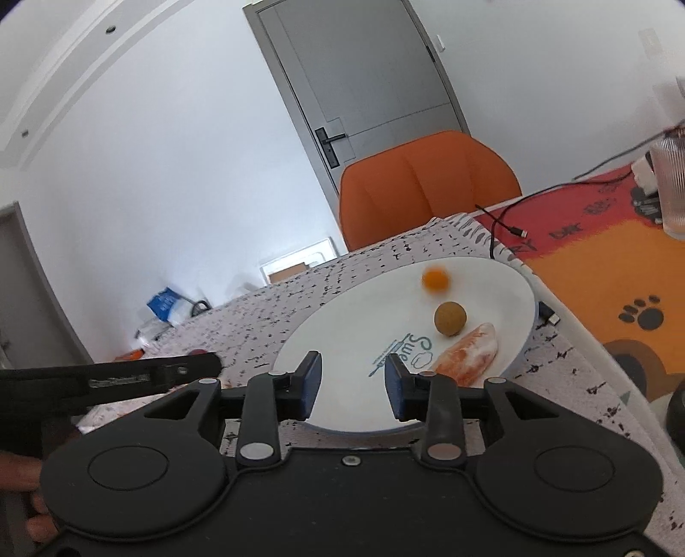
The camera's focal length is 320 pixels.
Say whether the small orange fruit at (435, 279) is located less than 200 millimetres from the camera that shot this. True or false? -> false
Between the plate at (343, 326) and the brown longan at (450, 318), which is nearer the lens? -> The brown longan is closer.
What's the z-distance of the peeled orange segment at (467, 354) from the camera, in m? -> I'd estimate 0.188 metres.
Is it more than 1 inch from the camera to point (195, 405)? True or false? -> true
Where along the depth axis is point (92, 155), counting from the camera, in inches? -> I'd say 62.8 inches.
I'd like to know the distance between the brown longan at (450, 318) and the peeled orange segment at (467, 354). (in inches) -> About 2.1 inches.
